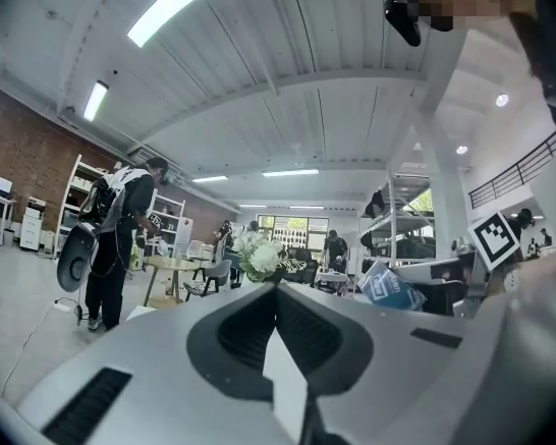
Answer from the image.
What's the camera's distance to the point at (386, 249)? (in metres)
2.004 metres
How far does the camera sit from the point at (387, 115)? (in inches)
63.7 inches
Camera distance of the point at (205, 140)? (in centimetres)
263.7 centimetres
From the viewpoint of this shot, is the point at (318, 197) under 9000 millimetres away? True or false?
true
